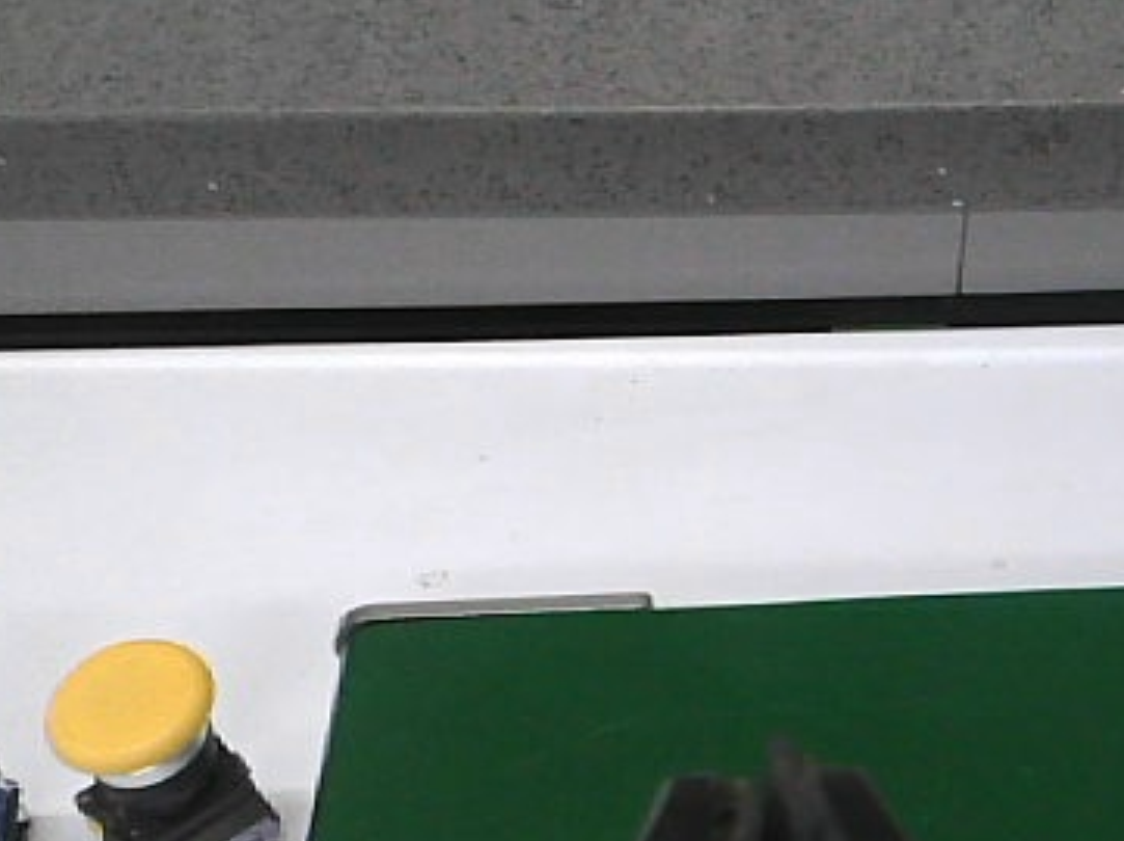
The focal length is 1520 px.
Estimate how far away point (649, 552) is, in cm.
49.1
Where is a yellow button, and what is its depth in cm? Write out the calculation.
Pixel: (135, 702)
Endpoints: (51, 708), (210, 708)
Span in the image = 210 - 51 = 159 px
Real span: about 3.7 cm
Depth = focal length * real span / span in the image = 1520 * 3.7 / 159 = 35.4 cm
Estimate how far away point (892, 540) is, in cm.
49.3
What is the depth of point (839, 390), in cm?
54.4
